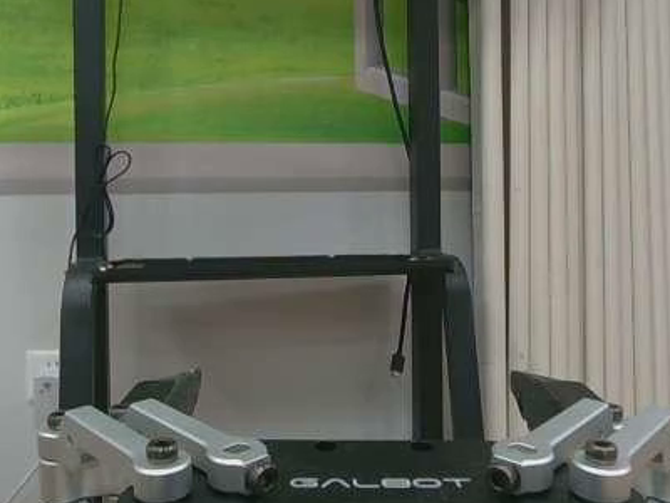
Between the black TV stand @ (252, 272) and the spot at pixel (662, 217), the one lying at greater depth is the spot at pixel (662, 217).
